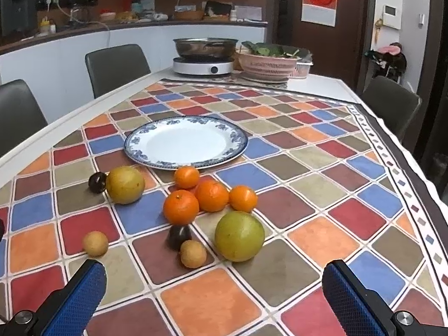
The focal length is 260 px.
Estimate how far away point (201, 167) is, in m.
0.375
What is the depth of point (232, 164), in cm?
41.0
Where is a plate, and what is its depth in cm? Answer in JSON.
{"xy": [202, 142], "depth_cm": 46.7}
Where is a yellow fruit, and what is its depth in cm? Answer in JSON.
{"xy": [240, 233], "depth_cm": 23.4}
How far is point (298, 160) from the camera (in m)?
0.427
